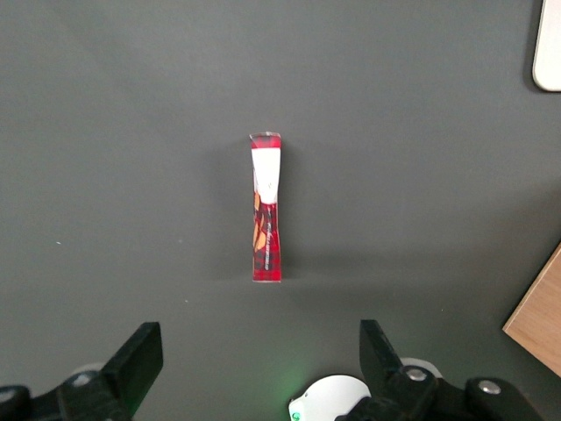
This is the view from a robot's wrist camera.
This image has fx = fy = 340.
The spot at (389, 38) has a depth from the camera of 52.1 centimeters.
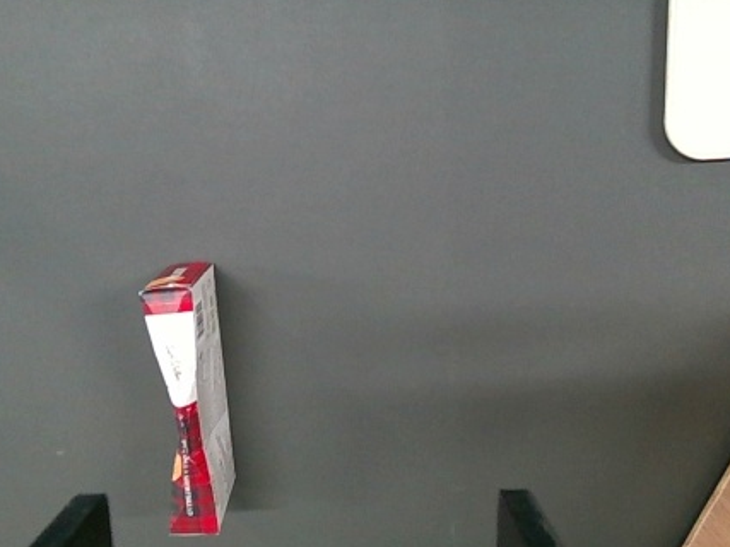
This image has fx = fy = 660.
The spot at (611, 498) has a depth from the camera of 64.6 centimeters.
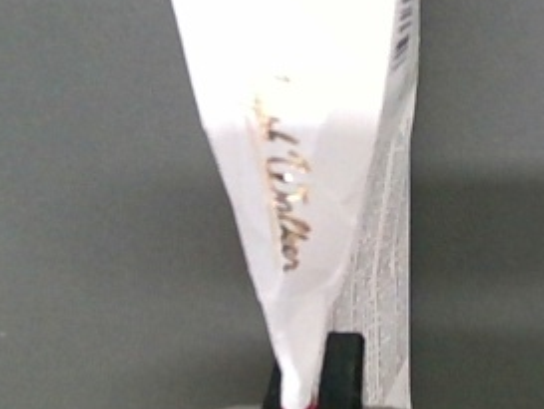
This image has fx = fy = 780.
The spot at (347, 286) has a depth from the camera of 14.1 centimeters.
